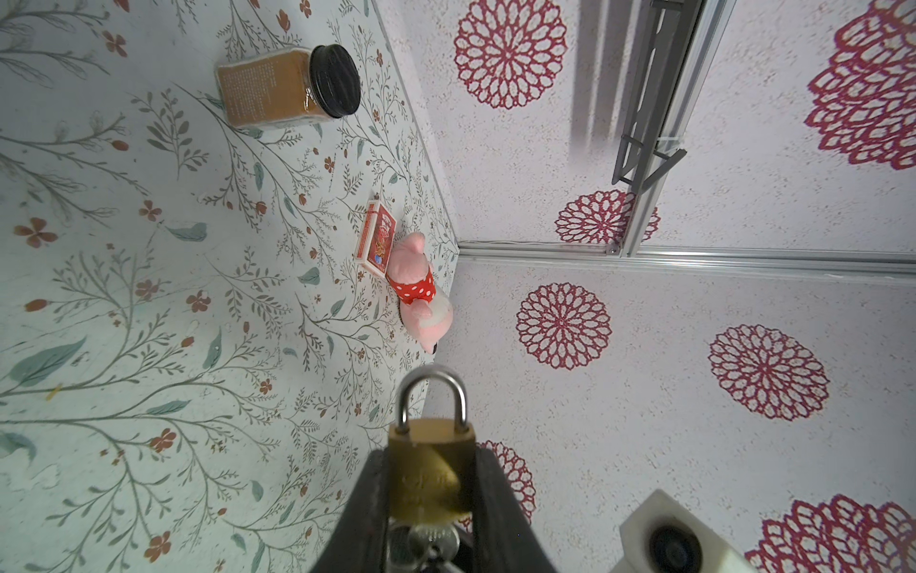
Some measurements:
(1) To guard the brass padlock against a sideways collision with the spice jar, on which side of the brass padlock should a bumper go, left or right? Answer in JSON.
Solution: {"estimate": "left"}
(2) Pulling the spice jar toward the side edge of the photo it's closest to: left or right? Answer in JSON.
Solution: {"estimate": "left"}
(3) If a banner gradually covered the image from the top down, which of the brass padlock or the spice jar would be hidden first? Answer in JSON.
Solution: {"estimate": "the spice jar"}
